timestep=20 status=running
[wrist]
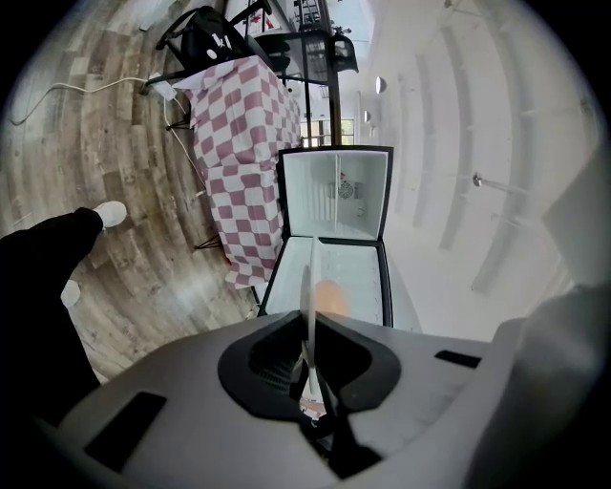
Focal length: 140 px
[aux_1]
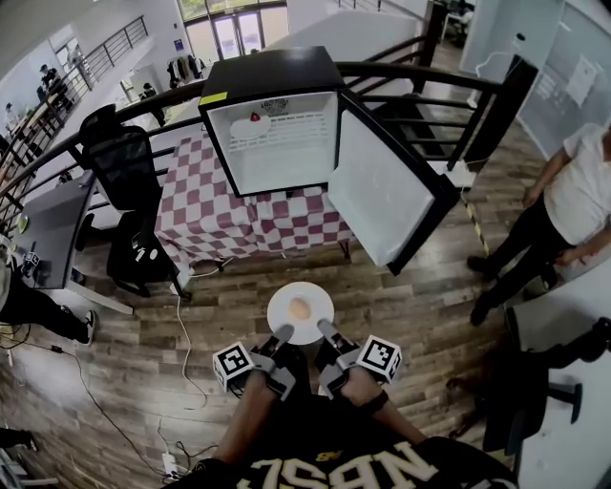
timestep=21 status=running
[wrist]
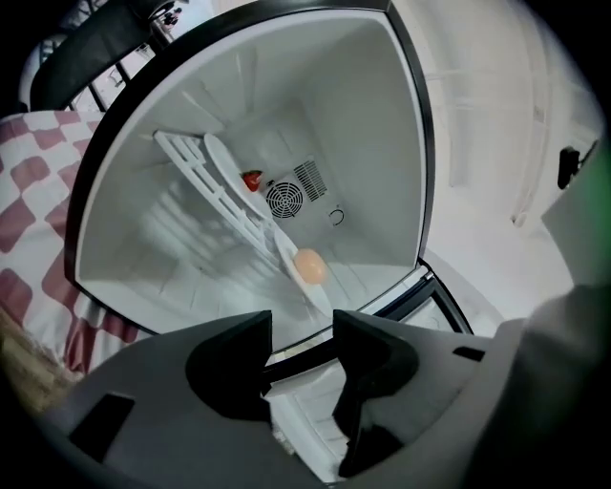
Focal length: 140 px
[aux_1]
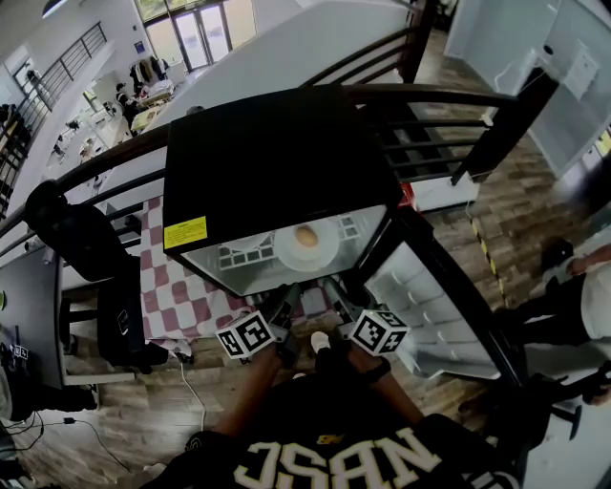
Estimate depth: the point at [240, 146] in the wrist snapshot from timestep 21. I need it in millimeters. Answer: 221 mm
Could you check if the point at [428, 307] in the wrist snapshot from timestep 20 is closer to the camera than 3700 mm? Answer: Yes
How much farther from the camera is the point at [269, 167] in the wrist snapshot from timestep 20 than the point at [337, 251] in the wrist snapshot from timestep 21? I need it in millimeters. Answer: 165 mm
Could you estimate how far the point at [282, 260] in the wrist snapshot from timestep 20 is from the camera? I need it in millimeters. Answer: 558 mm
